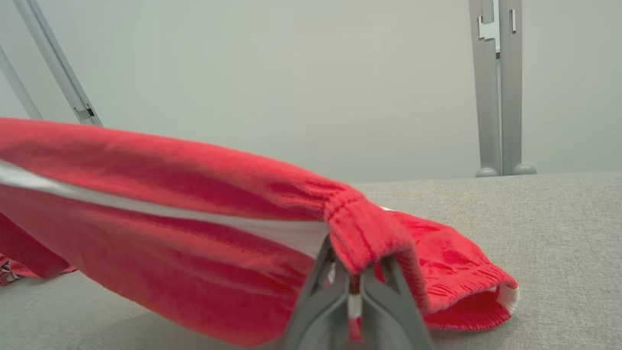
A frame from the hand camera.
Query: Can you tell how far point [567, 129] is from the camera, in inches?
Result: About 24 inches.
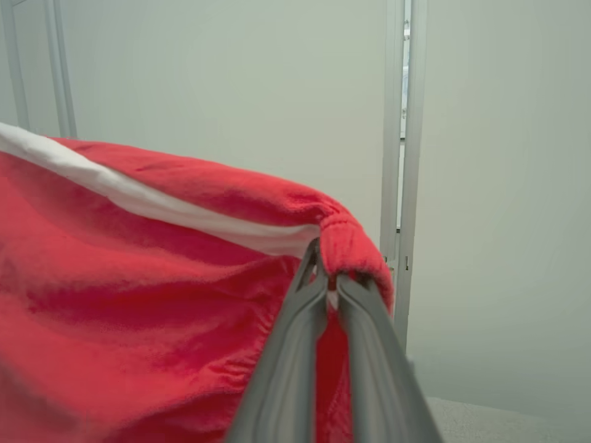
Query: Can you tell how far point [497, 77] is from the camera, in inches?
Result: About 21 inches.
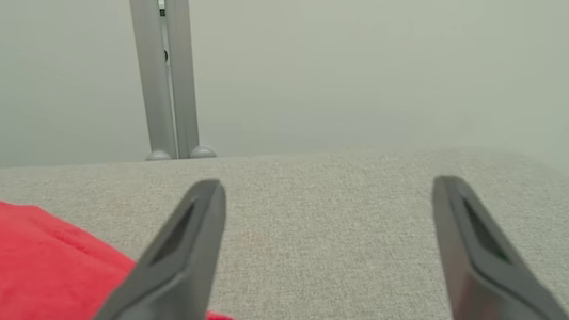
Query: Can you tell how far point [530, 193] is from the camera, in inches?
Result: About 18 inches.
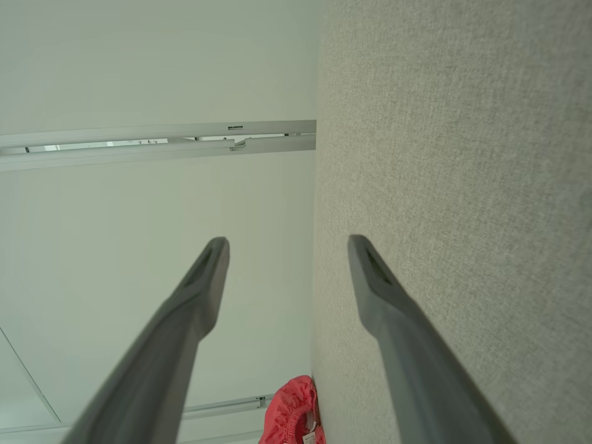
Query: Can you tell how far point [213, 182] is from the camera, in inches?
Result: About 30 inches.
